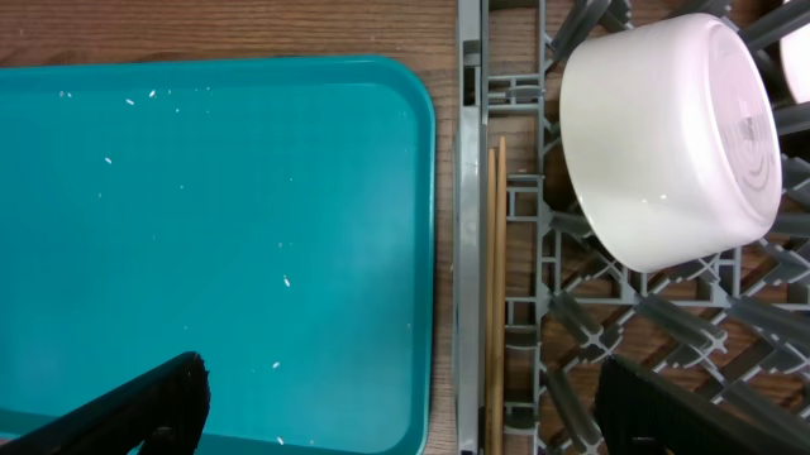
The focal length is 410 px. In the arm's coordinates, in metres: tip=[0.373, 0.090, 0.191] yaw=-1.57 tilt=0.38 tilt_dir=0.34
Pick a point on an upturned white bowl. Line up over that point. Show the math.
Upturned white bowl: pixel (670, 139)
Spot straight below the gripper: (440, 257)
Offset right in the picture ~ 0.090 m
Offset up in the picture ~ 0.063 m
Picture right, in the arm's axes = (cos(yaw), sin(yaw)) = (cos(-1.57), sin(-1.57)) = (0.001, -1.000)
Picture up, in the arm's axes = (-sin(yaw), cos(yaw)) = (1.000, 0.001)
Move = offset right * picture right + offset up * picture up = 0.090 * (0.001, -1.000) + 0.063 * (1.000, 0.001) = (0.063, -0.090) m
New position = tip + move = (0.373, 0.090) + (0.063, -0.090) = (0.436, 0.000) m
Distance to move = sqrt(0.063**2 + (-0.090)**2) = 0.110 m
Lined up before the move (within 0.02 m)? 0.110 >= 0.02, so no
